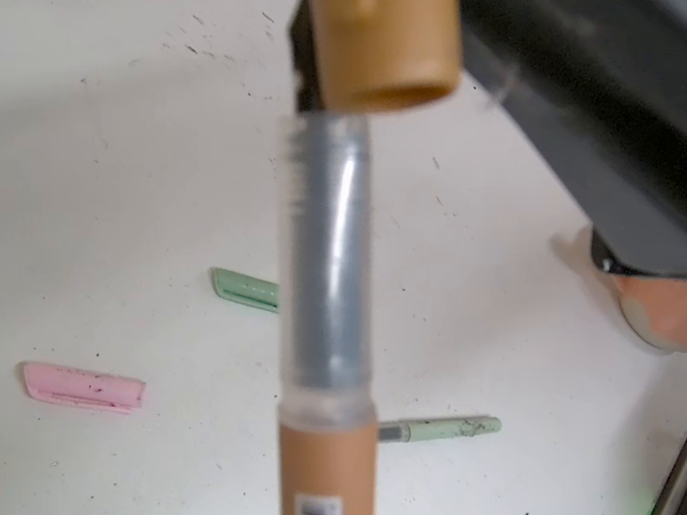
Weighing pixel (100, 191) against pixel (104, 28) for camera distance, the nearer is pixel (100, 191).
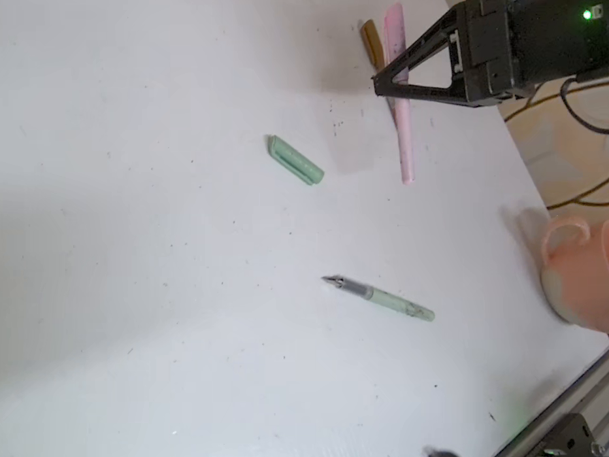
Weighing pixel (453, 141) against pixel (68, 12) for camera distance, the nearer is pixel (68, 12).
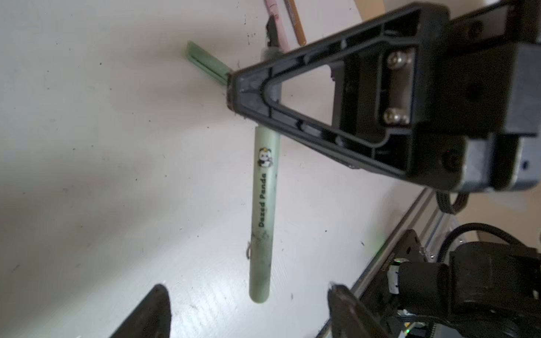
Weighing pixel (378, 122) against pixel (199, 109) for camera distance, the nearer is pixel (378, 122).
